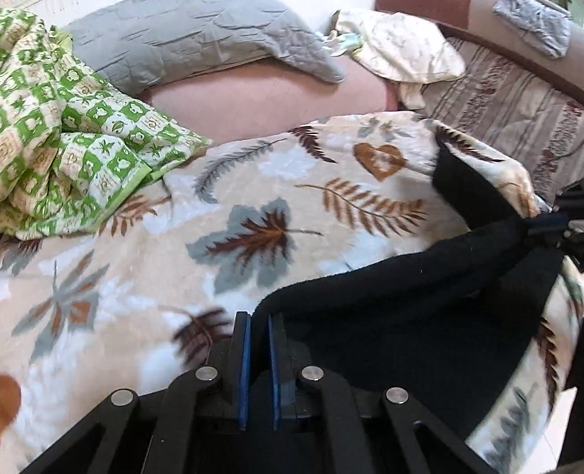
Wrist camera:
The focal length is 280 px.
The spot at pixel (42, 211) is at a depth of 28.3 cm.
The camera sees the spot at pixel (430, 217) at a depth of 37.8 cm.
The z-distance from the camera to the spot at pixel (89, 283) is 24.4 cm.
